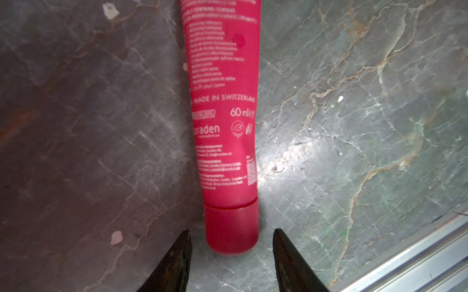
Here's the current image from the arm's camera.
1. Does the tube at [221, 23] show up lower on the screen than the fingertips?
no
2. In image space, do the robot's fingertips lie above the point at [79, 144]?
no
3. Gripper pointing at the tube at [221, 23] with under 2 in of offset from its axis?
no
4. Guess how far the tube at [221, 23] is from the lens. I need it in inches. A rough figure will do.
3 in
